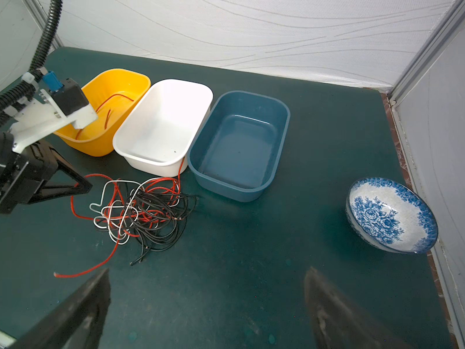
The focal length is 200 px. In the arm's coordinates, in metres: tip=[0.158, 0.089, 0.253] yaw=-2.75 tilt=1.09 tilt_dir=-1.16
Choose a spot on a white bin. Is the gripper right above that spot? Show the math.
White bin: at (154, 137)
Spot straight below the gripper: (214, 305)
Error right in the picture ≈ -0.138 m
Error up in the picture ≈ 0.328 m
Picture right, in the arm's axes = (cos(yaw), sin(yaw)) = (cos(-2.75), sin(-2.75)) = (-0.924, -0.382)
Picture up, in the arm's axes = (-sin(yaw), cos(yaw)) = (0.382, -0.924)
Move = error right × picture right + error up × picture up = -0.138 × (-0.924, -0.382) + 0.328 × (0.382, -0.924) = (0.253, -0.250) m
Goal = tip + move = (0.158, 0.089) + (0.253, -0.250) = (0.411, -0.161) m
Distance to move = √(0.253² + (-0.250)²) = 0.356 m
Lined up (within 0.02 m)? 0.356 ≥ 0.02, so no
